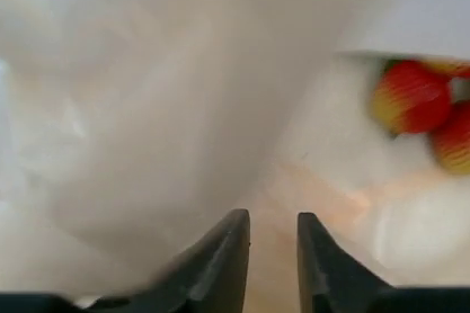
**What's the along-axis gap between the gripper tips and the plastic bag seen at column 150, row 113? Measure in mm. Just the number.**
53

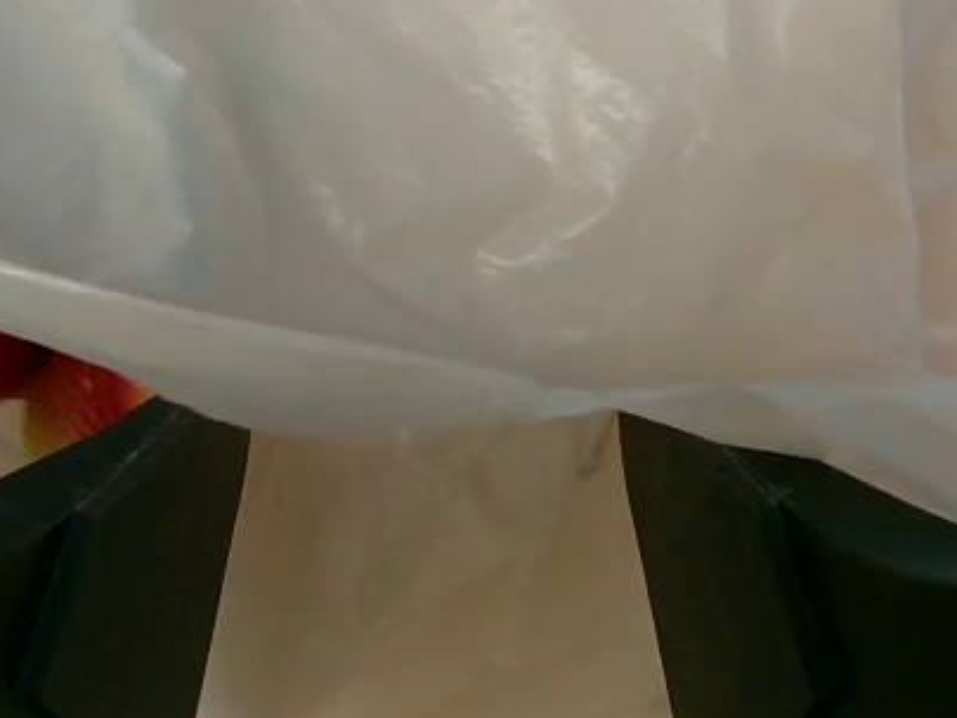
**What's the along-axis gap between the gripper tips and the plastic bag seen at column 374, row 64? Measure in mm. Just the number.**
25

